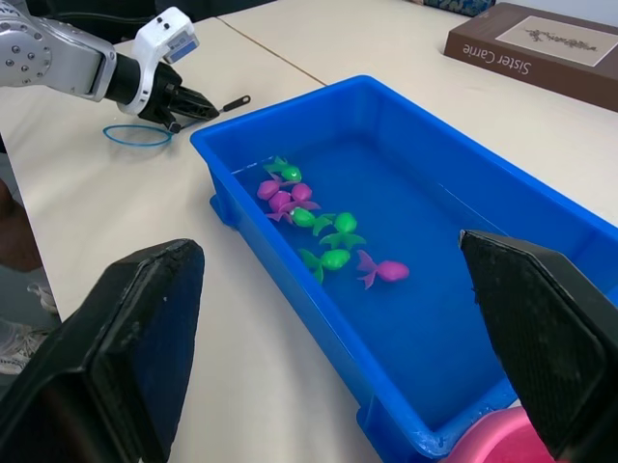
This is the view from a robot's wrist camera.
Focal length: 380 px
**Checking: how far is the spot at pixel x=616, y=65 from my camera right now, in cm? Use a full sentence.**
From where the picture was taken, the spot at pixel x=616, y=65 is about 48.0 centimetres away.

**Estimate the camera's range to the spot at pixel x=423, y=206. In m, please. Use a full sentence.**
The spot at pixel x=423, y=206 lies at roughly 0.337 metres from the camera.

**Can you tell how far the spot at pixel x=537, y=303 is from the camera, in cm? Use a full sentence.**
In this image, the depth of the spot at pixel x=537, y=303 is roughly 6.7 centimetres.

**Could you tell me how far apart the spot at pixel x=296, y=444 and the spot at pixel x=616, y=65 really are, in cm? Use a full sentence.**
The distance separating the spot at pixel x=296, y=444 and the spot at pixel x=616, y=65 is roughly 58.6 centimetres.

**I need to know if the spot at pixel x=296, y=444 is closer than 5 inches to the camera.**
nope

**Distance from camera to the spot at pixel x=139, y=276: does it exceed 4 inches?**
nope

